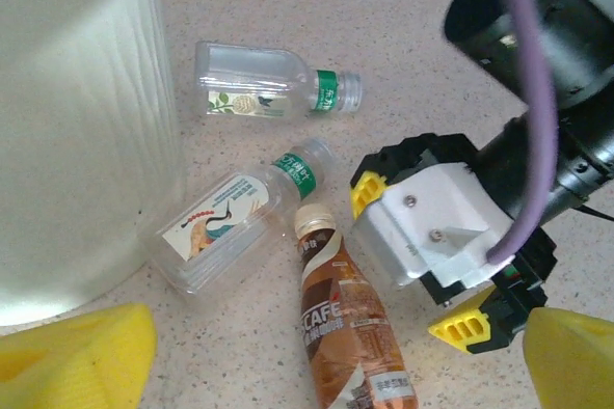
Tell me the sideways distance I'd have to cover to line up with the bin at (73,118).
Answer: Left: 11.4 centimetres.
Where along the depth axis is the brown coffee bottle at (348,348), counting from the camera?
Answer: Around 24.1 centimetres.
if the hand moves 20 centimetres straight ahead, does it still fall short of the bin
Yes or no?
Answer: No.
The brown coffee bottle sideways from the fingers: how far?
Answer: Right: 0.6 centimetres.
